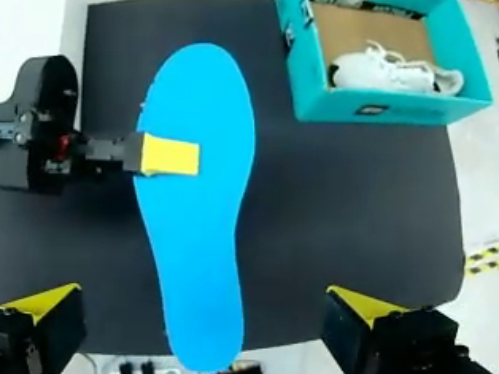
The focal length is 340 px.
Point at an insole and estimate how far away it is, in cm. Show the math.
Position in the image: (197, 104)
Endpoints: (139, 204), (237, 210)
Size in pixels = sqrt((237 - 139)^2 + (210 - 204)^2) = 98 px
Actual size: about 7.0 cm
Distance from the camera = focal length * actual size / size in pixels = 340 * 7.0 / 98 = 24.3 cm
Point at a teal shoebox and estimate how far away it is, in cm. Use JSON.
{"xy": [336, 3], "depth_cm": 64.8}
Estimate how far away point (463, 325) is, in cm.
129.1
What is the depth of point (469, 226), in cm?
138.0
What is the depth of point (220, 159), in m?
0.240
